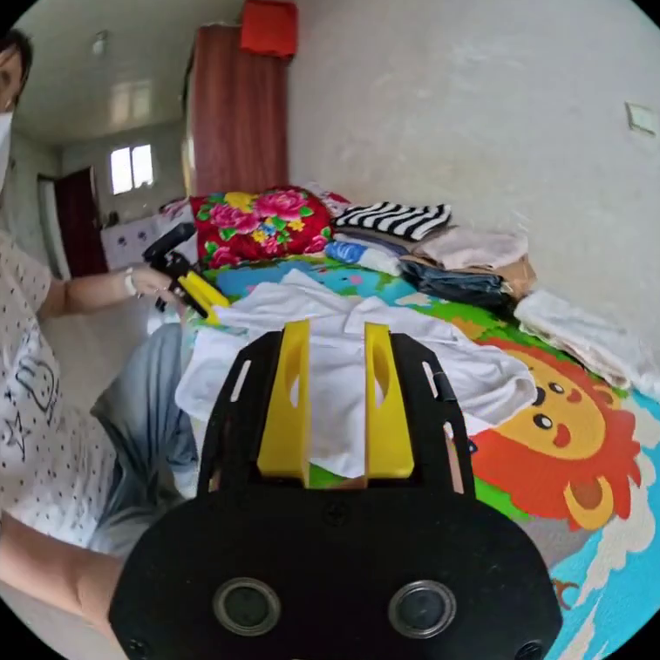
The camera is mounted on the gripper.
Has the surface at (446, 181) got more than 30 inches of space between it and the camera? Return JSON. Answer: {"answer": true}
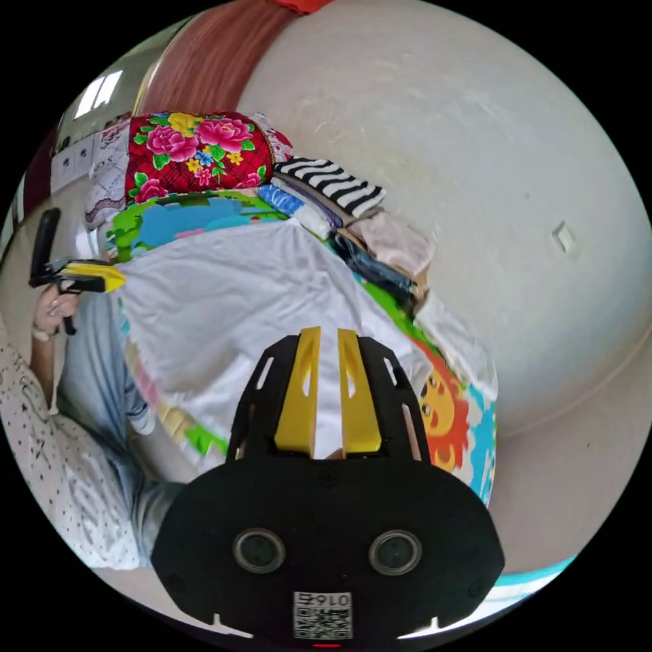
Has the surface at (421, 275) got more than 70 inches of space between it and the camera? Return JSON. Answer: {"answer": false}
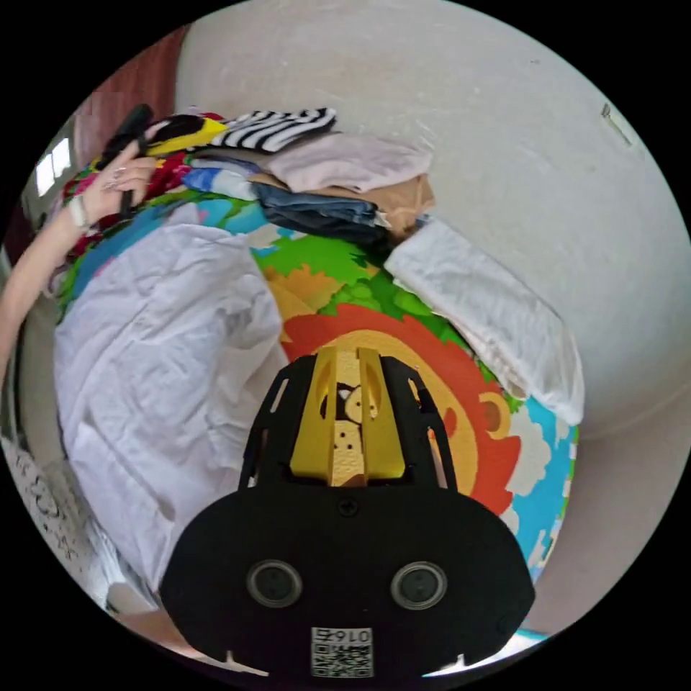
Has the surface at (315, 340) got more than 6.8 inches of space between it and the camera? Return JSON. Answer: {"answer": true}
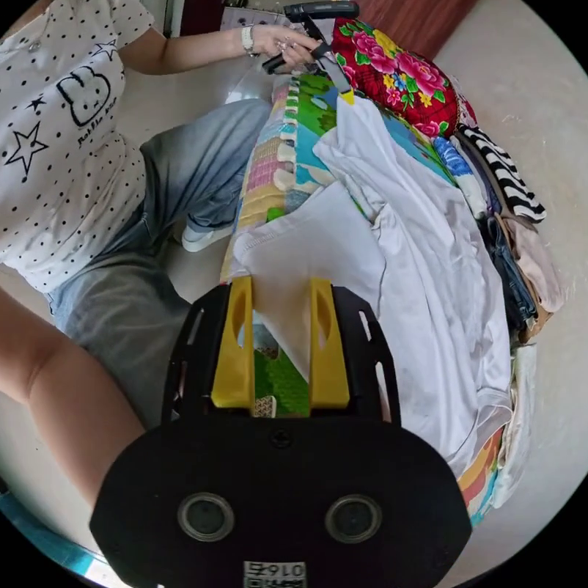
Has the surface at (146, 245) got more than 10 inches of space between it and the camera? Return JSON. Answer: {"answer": true}
